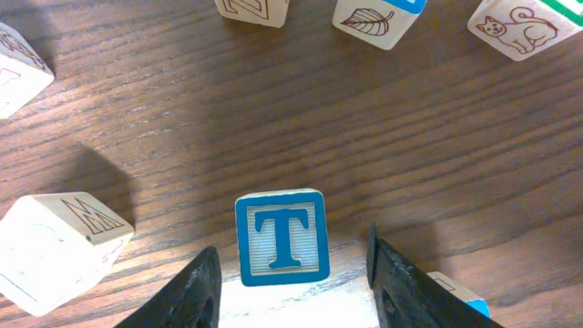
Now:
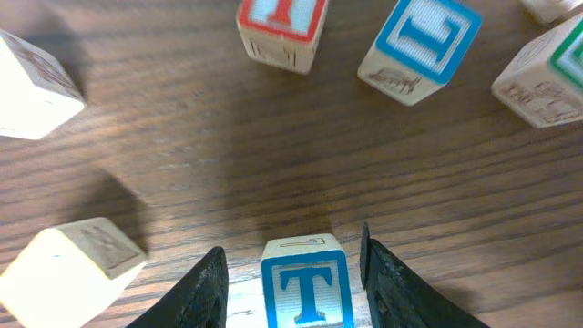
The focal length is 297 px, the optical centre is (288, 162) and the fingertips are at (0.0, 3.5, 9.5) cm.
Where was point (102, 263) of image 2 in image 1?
[84, 229]
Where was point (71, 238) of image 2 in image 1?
[48, 205]
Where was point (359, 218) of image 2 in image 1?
[347, 167]
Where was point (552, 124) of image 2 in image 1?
[530, 54]
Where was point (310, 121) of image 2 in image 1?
[289, 75]
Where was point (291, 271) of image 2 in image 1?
[267, 212]
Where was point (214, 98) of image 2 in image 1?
[189, 60]
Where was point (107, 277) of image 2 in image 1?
[91, 242]
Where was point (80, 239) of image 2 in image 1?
[59, 207]
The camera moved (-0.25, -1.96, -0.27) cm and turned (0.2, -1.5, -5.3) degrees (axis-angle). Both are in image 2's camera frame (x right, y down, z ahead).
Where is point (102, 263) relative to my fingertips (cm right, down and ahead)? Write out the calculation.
Same point in image 1: (84, 229)
Lens distortion: small
With the camera's turn undone = (84, 229) rotated by (-0.2, 1.5, 5.3) degrees = (90, 210)
Shift in y = 210 - 263 = -53 px
Pixels from centre = 210 - 162 = 48 px
Depth = (focal length · move down - pixels from centre · move ahead) / shift = (297 · (-1.96) - 48 · (-0.27)) / (-53) = (-582.12 - (-12.96)) / (-53) = -569.16 / (-53) = 10.7 cm
Right of the camera = (x - centre x) · depth / focal length = (102 - 288) · 10.7 / 297 = -6.7 cm
Down from the camera = (y - centre y) · depth / focal length = (263 - 162) · 10.7 / 297 = 3.6 cm
From the fingertips = (right, down, depth) - fingertips = (-6.7, 3.6, 10.7) - (0.0, 3.5, 9.5) = (-6.7, 0.1, 1.2) cm
If I closed now, would that point be between the fingertips? no
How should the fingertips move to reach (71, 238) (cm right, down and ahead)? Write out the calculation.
Same point in image 1: (48, 205)
Lens distortion: small
With the camera's turn undone = (48, 205) rotated by (-0.2, 1.5, 5.3) degrees = (58, 184)
Shift in y = 184 - 238 = -54 px
Pixels from centre = 184 - 162 = 22 px
Depth = (focal length · move down - pixels from centre · move ahead) / shift = (297 · (-1.96) - 22 · (-0.27)) / (-54) = (-582.12 - (-5.94)) / (-54) = -576.18 / (-54) = 10.7 cm
Right of the camera = (x - centre x) · depth / focal length = (71 - 288) · 10.7 / 297 = -7.8 cm
Down from the camera = (y - centre y) · depth / focal length = (238 - 162) · 10.7 / 297 = 2.7 cm
From the fingertips = (right, down, depth) - fingertips = (-7.8, 2.7, 10.7) - (0.0, 3.5, 9.5) = (-7.8, -0.8, 1.2) cm
If I closed now, would that point be between the fingertips? no
